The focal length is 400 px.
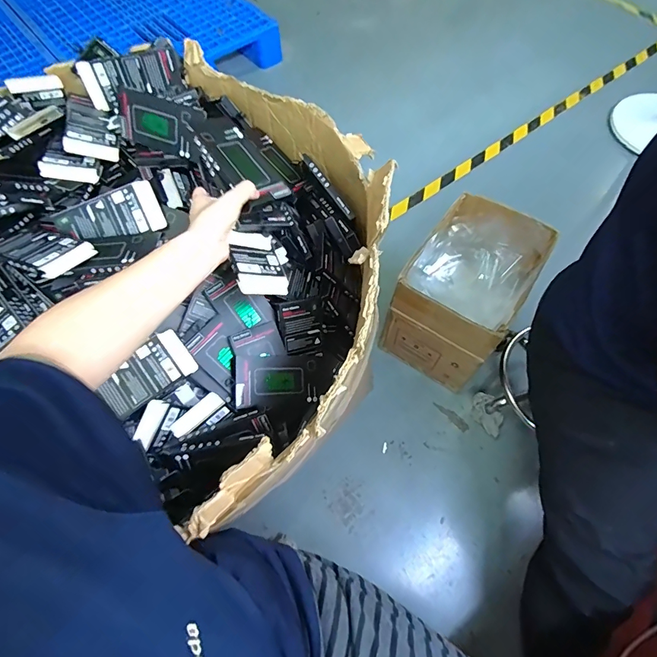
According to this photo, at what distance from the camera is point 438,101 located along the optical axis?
5.042ft

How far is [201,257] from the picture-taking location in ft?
1.533

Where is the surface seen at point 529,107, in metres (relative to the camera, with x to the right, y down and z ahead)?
(0.739, -0.815, 1.493)

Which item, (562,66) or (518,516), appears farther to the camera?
(562,66)

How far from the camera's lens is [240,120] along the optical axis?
68.9 cm

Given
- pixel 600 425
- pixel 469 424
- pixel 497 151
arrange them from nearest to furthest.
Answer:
1. pixel 600 425
2. pixel 469 424
3. pixel 497 151

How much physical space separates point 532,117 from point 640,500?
4.553 ft

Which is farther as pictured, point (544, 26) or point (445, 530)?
point (544, 26)

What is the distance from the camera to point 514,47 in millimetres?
1618

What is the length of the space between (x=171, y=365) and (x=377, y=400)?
1.955 ft

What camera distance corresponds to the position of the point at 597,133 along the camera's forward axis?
1.464 meters

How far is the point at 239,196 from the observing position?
49.5 centimetres

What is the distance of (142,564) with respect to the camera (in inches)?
8.52

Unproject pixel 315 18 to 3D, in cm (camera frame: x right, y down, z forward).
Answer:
(-5.8, -135.0, 173.8)

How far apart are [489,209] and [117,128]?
2.480 ft

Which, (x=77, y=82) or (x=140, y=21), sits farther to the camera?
(x=140, y=21)

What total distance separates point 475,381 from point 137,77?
987mm

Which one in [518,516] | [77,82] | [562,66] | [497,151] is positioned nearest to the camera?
[77,82]

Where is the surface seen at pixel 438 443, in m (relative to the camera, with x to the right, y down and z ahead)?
(0.268, 0.282, 0.999)

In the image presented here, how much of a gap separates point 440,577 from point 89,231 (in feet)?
3.125

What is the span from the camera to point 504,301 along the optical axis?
95.6 centimetres

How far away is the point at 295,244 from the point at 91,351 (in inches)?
15.28

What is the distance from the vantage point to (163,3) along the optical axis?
1.640 metres
